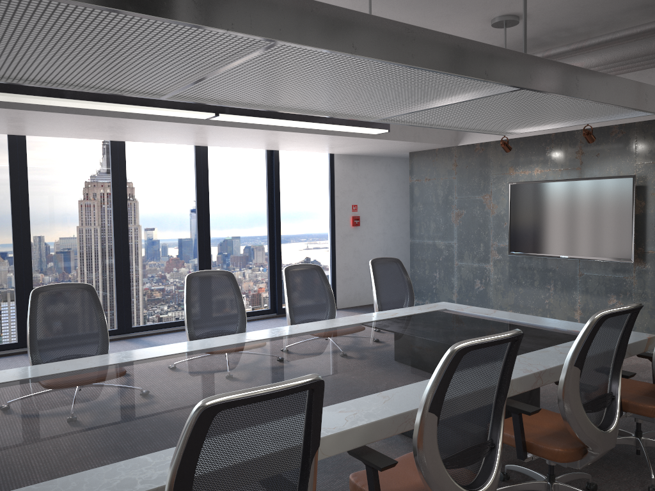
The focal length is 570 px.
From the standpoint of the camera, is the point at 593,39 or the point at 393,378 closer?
the point at 393,378

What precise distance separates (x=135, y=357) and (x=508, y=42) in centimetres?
484

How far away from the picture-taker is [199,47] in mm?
2399

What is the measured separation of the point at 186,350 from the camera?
3.60 m

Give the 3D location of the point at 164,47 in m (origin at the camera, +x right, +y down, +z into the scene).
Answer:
(-0.69, -0.83, 2.39)

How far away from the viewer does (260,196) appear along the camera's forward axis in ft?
28.2

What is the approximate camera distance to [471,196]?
809 centimetres

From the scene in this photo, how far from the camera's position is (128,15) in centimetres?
200

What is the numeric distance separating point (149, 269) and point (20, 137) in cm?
222

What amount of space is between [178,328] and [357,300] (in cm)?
316

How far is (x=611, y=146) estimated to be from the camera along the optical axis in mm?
6445

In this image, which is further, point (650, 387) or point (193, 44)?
point (650, 387)

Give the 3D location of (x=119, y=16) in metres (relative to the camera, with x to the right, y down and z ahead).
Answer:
(-0.74, -0.81, 2.01)

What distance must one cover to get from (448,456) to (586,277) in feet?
17.6

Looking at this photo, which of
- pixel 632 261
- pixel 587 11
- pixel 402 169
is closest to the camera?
pixel 587 11

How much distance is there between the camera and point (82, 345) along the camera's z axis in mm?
3696

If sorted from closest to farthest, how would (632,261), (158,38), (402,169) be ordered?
(158,38), (632,261), (402,169)

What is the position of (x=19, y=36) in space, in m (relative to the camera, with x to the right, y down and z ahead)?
(-1.20, -0.81, 2.21)

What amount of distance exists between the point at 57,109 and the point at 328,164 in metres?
4.80

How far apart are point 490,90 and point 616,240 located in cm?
383

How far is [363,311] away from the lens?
9.18m

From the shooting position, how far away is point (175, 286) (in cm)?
785

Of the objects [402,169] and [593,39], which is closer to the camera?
[593,39]
